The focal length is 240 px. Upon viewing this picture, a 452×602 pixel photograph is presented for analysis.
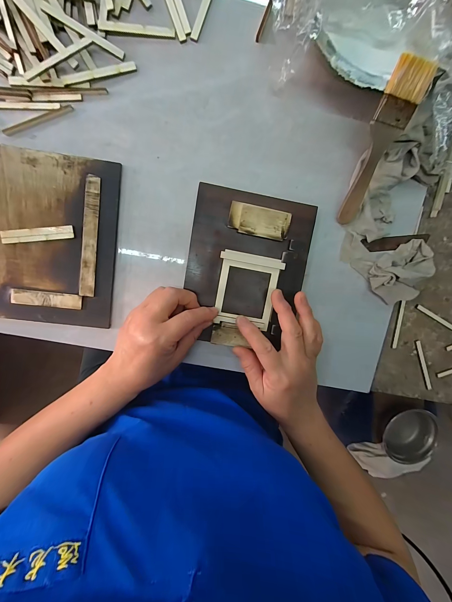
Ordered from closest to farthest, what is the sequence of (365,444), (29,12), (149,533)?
(149,533) < (29,12) < (365,444)

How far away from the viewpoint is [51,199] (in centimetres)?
27.9

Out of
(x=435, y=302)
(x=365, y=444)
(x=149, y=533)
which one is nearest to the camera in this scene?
(x=149, y=533)

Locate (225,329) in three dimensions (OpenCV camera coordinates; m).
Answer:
(-0.001, 0.035, 0.304)

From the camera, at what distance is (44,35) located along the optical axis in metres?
0.248

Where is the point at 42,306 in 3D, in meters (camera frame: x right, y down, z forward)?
(-0.221, 0.007, 0.294)

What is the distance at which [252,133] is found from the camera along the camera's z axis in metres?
0.288

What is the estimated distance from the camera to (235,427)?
249mm

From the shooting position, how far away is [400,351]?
354mm

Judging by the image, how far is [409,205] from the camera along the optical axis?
12.51 inches

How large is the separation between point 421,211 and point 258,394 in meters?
0.322

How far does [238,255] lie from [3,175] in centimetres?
27.9

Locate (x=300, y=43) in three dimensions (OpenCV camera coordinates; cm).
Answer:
(6.9, -23.8, 22.5)

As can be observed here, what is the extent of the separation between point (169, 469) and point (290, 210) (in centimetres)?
29.9

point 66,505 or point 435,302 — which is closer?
point 66,505

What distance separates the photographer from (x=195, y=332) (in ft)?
0.927

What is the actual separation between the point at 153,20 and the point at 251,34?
0.108m

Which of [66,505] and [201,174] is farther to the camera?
[201,174]

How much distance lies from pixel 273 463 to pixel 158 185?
323 mm

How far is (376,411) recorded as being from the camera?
755 millimetres

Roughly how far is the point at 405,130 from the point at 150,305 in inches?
13.25

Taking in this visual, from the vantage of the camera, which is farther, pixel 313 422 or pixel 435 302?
pixel 435 302

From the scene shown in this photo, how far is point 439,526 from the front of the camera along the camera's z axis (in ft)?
4.296
